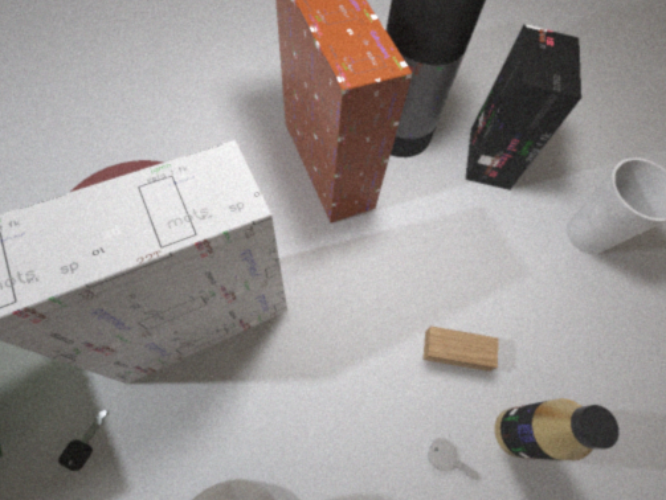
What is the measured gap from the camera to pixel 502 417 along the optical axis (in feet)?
1.389

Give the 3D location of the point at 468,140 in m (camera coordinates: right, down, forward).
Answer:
(0.189, -0.152, 0.584)

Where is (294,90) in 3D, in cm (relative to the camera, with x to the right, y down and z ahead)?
(-4.0, -17.2, 46.6)

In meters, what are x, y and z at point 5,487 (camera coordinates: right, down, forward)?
(-0.280, 0.205, 0.401)

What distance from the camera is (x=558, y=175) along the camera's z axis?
1.864 ft

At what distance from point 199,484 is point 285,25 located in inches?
17.06

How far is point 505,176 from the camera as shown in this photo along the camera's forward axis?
0.531m

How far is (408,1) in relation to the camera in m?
0.381

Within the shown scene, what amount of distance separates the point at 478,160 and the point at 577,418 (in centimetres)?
31.5

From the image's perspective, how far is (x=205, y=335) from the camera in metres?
0.421

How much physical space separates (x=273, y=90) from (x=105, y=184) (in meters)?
0.373

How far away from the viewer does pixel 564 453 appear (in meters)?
0.328

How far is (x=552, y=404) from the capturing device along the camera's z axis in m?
0.345

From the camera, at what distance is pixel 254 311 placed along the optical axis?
42.6 cm

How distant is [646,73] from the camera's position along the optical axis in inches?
26.08

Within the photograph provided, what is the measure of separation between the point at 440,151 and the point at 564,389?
1.078ft
